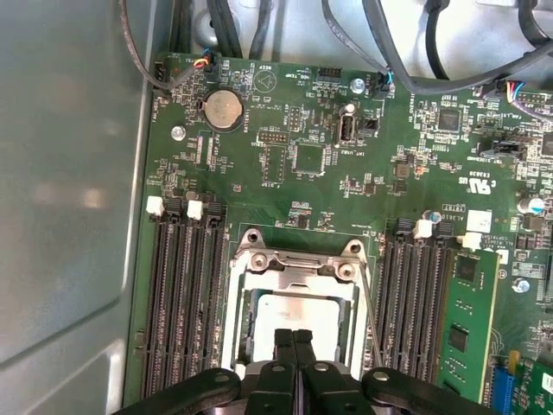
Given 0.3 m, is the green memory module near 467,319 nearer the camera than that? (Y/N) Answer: Y
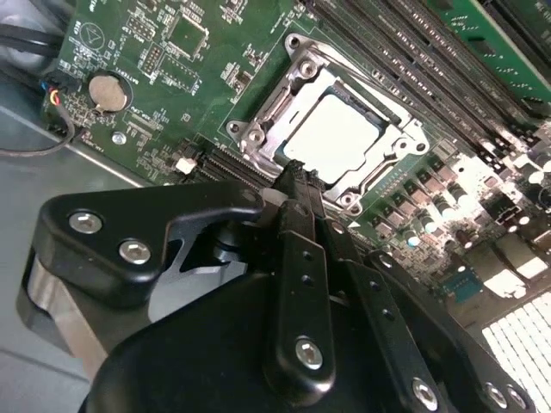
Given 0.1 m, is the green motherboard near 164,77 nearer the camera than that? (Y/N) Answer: N
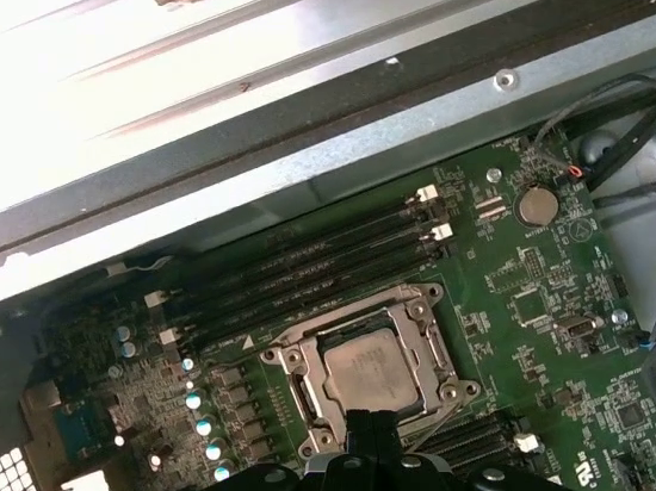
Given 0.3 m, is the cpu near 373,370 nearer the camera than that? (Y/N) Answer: Y
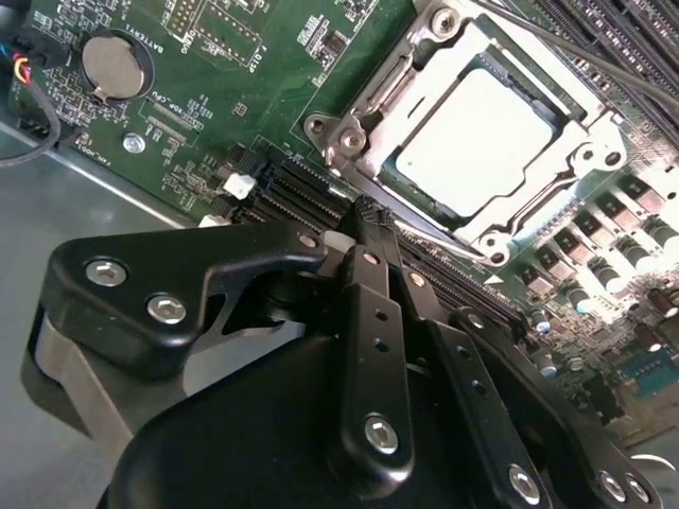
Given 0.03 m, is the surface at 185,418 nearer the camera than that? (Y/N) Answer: N
